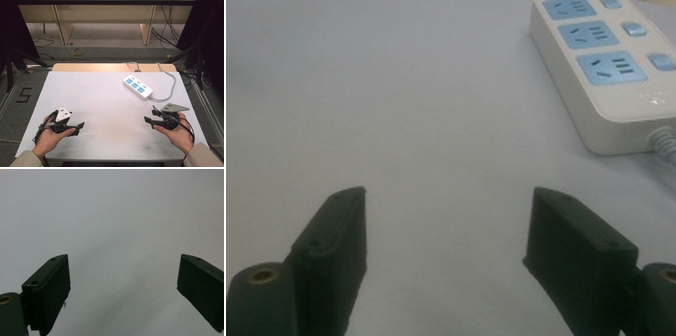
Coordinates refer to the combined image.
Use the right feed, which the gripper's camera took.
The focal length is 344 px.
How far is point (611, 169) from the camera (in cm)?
20.5
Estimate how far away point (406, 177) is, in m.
0.219
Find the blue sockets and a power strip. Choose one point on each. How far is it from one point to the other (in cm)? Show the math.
Blue sockets: at (596, 35), depth ~ 24.1 cm
Power strip: at (623, 71), depth ~ 21.3 cm
Difference in the image plane ~ 3.6 cm
Depth difference = 24.1 - 21.3 = 2.8 cm
Distance = sqrt(difference in the image plane**2 + depth difference**2) = sqrt(3.6**2 + 2.8**2) = 4.6 cm
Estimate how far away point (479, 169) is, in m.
0.217
